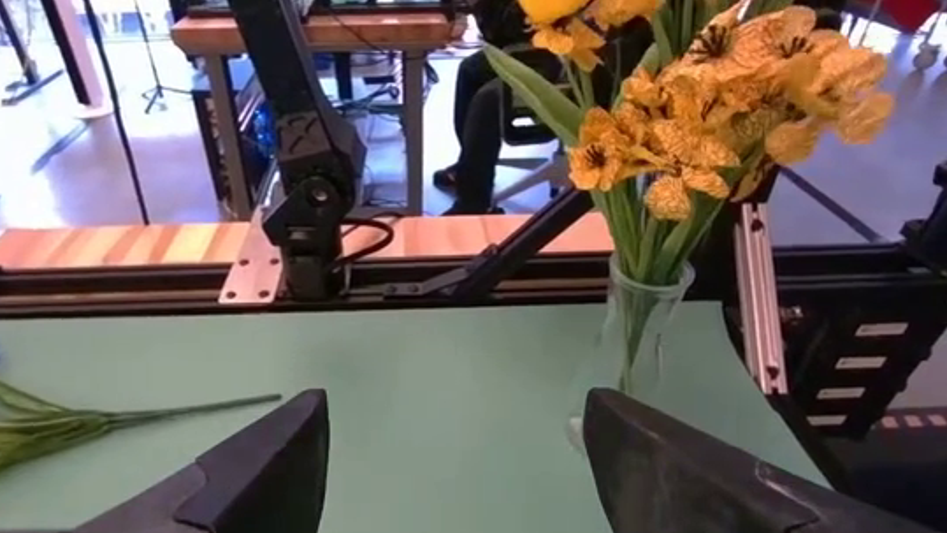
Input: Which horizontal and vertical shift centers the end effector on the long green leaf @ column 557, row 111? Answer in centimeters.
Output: right by 5.8 cm / up by 5.6 cm
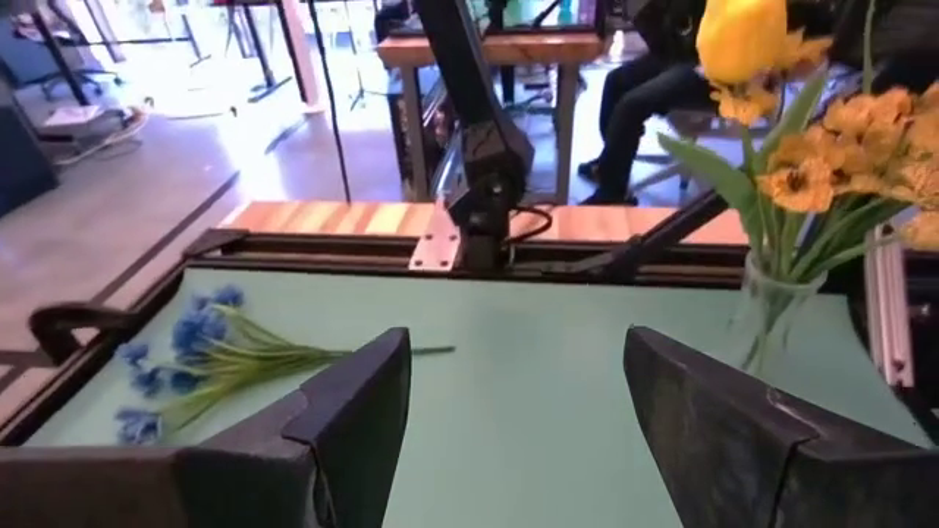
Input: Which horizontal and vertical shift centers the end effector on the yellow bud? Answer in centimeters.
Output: right by 10.4 cm / up by 6.9 cm
